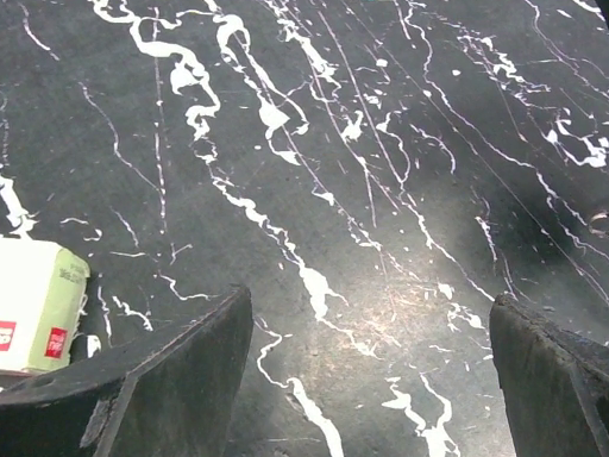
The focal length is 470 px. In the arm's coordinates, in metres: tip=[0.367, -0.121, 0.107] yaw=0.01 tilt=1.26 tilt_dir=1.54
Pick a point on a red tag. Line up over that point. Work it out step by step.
Red tag: at (58, 335)
Where the gripper would land: (348, 350)
Error right in the picture ≈ -0.130 m
Error up in the picture ≈ 0.000 m
Picture right, in the arm's axes = (cos(yaw), sin(yaw)) = (cos(0.01), sin(0.01)) = (1.000, 0.010)
Picture up, in the arm's axes = (-sin(yaw), cos(yaw)) = (-0.010, 1.000)
Move = error right · picture right + error up · picture up = -0.130 · (1.000, 0.010) + 0.000 · (-0.010, 1.000) = (-0.130, -0.001) m
Target = tip + move = (0.367, -0.121) + (-0.130, -0.001) = (0.237, -0.122) m
Distance to move = √((-0.130)² + (-0.001)²) = 0.130 m
Lined up to begin with (within 0.02 m)? 0.130 ≥ 0.02, so no
